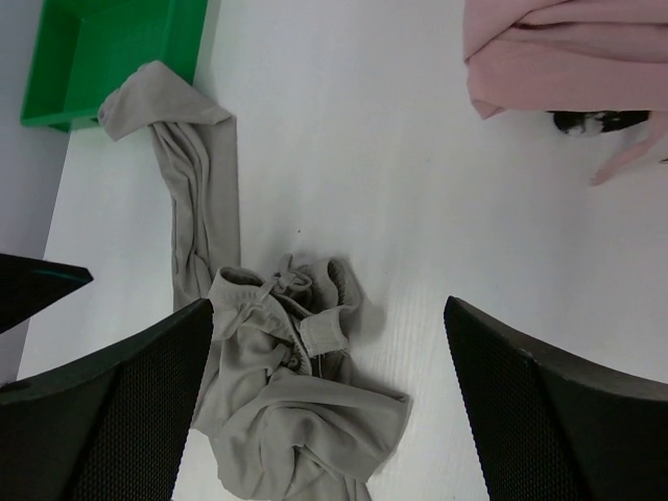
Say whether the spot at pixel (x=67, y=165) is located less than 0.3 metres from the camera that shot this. no
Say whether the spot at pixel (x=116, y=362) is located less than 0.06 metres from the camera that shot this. no
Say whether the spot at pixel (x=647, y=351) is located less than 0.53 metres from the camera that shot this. yes
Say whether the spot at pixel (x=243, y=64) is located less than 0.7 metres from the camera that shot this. yes
